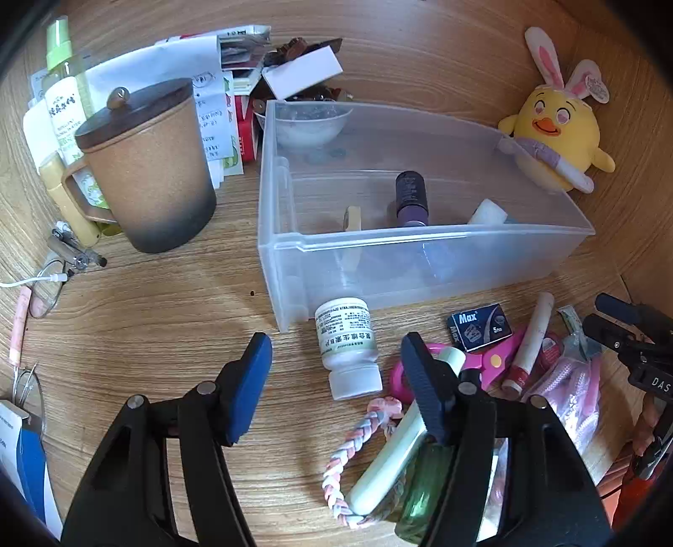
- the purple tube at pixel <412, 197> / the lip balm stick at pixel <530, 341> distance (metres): 0.14
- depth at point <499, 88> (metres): 0.27
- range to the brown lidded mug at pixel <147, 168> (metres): 0.11
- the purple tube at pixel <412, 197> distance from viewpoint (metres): 0.19
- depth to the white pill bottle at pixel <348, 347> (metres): 0.12
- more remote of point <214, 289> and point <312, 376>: point <214, 289>
